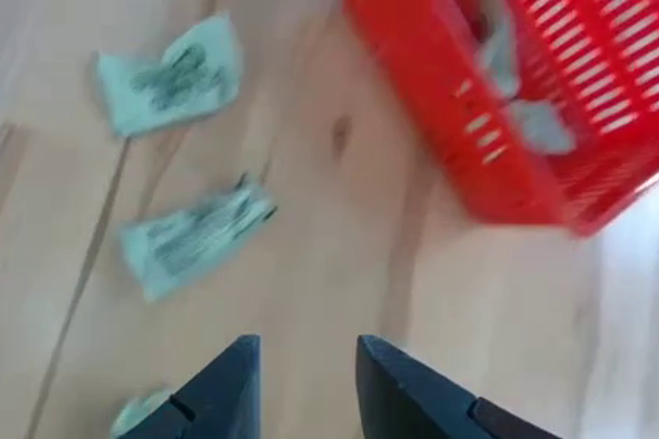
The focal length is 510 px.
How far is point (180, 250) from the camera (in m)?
0.188
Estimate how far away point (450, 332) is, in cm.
22.1
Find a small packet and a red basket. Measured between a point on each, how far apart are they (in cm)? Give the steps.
Small packet: at (158, 93), depth ≈ 19.5 cm
Red basket: at (617, 61), depth ≈ 22.9 cm
Gap in the image plane ≈ 20.4 cm
Depth gap = 22.9 − 19.5 = 3.4 cm
Straight-line distance = √(gap in the image plane² + depth gap²) = √(20.4² + 3.4²) = 20.7 cm
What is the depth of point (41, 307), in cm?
17.9
